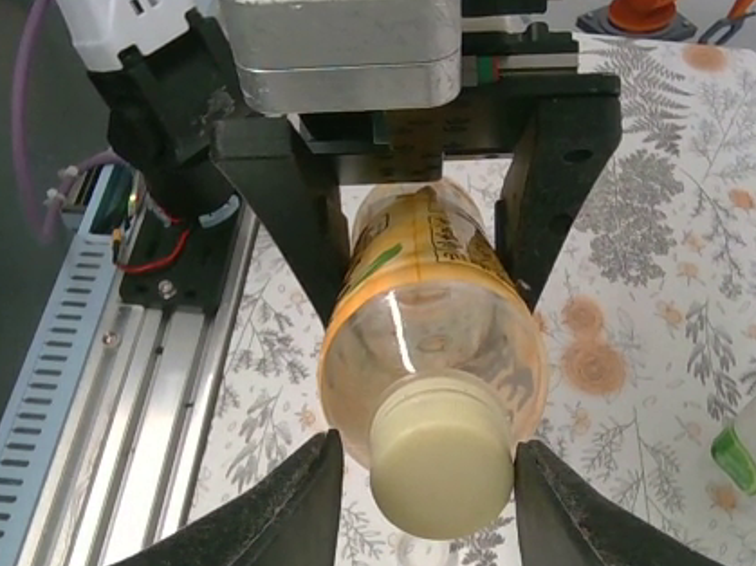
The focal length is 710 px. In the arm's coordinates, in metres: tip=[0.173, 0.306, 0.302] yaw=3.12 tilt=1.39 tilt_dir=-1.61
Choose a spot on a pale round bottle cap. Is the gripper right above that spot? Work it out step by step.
Pale round bottle cap: at (441, 433)
Where the gripper would land: (426, 454)
Gap right in the image ~ 0.003 m
Gap up in the image ~ 0.000 m
Image right, in the arm's axes = (cos(yaw), sin(yaw)) = (cos(3.12), sin(3.12)) = (-1.000, 0.022)
Image up, in the arm's axes = (-sin(yaw), cos(yaw)) = (-0.022, -1.000)
Move = gap right * image right + gap up * image up = 0.003 * (-1.000, 0.022) + 0.000 * (-0.022, -1.000) = (-0.003, 0.000) m
Target = tip + move = (0.173, 0.306) + (-0.003, 0.000) = (0.170, 0.306) m
Distance to move = sqrt((-0.003)**2 + 0.000**2) = 0.003 m
Lined up (within 0.02 m)? 0.003 < 0.02, so yes
